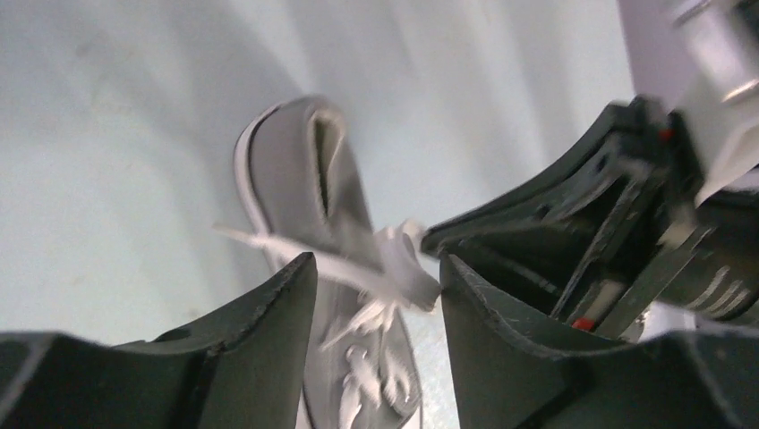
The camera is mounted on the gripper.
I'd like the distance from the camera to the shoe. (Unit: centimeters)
About 17.0 centimetres.
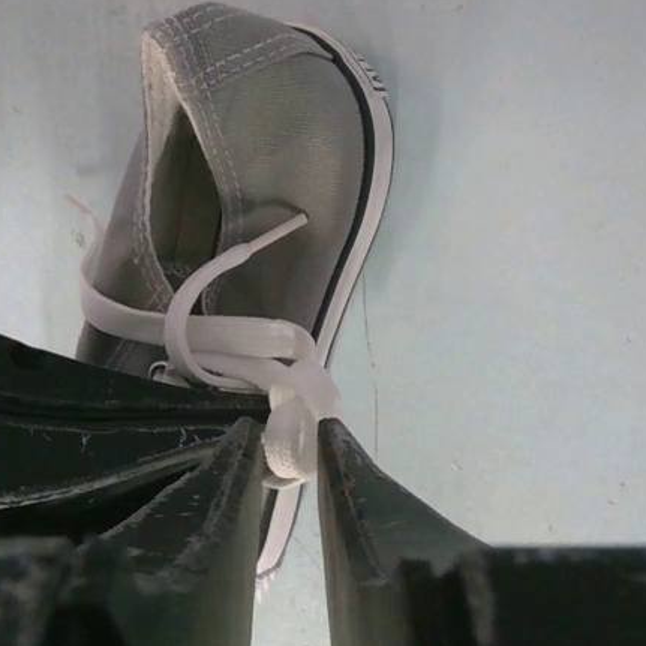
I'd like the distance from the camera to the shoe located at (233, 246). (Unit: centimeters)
About 18.1 centimetres.
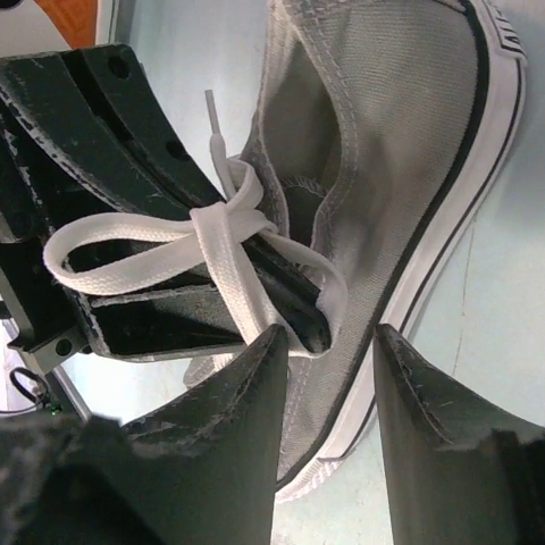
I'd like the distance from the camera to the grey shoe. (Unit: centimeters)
About 13.3 centimetres.
